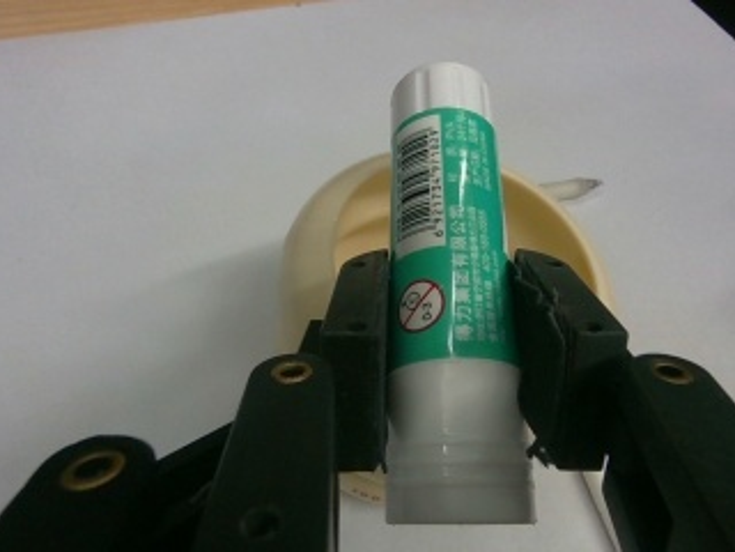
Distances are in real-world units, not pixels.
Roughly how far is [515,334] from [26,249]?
0.22 meters

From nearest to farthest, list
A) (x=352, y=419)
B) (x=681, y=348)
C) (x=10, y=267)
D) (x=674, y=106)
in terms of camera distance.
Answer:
(x=352, y=419)
(x=10, y=267)
(x=681, y=348)
(x=674, y=106)

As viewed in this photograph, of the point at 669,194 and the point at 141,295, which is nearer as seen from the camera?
the point at 141,295

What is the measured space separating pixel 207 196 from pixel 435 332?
0.663 feet

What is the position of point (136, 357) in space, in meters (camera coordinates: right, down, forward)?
(-0.093, 0.033, 0.208)

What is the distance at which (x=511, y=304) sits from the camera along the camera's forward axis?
0.08m

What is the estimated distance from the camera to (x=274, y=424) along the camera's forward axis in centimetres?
5.9

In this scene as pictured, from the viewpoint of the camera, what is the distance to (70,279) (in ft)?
0.72

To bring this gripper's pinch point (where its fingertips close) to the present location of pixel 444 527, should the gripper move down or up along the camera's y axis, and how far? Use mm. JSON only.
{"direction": "down", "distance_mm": 91}

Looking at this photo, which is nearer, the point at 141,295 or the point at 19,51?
the point at 141,295

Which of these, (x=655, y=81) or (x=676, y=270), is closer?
(x=676, y=270)

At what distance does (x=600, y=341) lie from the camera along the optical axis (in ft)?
0.22

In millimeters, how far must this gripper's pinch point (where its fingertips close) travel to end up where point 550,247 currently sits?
65

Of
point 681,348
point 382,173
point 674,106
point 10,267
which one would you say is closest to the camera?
point 382,173

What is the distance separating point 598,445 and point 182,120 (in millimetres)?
267

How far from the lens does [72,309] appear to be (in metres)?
0.21

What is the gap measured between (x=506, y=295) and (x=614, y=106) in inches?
13.63

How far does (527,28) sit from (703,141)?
0.537ft

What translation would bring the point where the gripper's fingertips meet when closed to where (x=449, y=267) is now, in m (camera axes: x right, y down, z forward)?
(-0.005, -0.009, -0.031)

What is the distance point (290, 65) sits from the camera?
316mm

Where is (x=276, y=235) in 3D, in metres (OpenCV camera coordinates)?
(-0.044, -0.020, 0.250)

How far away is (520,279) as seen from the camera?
0.277 feet

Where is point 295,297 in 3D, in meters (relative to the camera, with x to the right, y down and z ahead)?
(-0.018, 0.006, 0.131)

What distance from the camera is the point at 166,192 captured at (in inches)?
9.89

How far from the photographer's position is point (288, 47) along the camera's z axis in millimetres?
324

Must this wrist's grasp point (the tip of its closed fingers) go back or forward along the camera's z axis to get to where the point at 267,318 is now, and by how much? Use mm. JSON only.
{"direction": "forward", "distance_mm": 114}
